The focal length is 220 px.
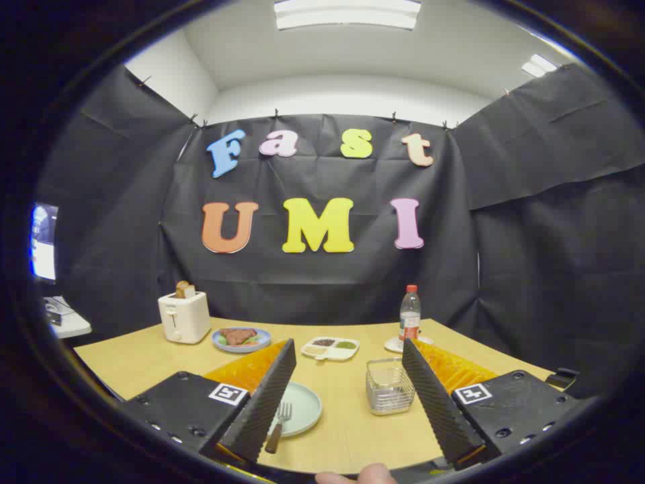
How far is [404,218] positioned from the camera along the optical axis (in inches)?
42.01

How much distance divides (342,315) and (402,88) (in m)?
2.102

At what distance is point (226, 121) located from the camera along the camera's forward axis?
4.251 feet

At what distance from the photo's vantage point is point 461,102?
1.284 m

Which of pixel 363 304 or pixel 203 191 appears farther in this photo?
pixel 203 191

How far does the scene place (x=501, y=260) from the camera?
0.780 m

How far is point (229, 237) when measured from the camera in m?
1.062

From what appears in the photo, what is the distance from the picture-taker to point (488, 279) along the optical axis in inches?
33.86

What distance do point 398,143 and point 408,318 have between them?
1.180 m

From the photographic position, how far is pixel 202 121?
4.289ft

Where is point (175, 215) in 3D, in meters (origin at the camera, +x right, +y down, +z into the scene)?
(-0.895, -0.185, 1.070)

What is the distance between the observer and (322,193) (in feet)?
3.652

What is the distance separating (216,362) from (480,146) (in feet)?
5.291

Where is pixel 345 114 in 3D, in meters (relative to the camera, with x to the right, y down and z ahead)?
(0.118, -0.996, 1.227)

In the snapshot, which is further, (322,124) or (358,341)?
(322,124)

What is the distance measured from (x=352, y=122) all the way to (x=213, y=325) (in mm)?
1507

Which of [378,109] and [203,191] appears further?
[378,109]

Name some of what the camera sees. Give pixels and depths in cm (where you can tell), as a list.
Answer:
- pale green plate [303, 405]: 27.5 cm
- bottle [410, 315]: 54.0 cm
- white toaster [185, 318]: 51.4 cm
- fork [279, 425]
- wire cutlery holder [389, 385]
- white divided dish [331, 348]: 56.9 cm
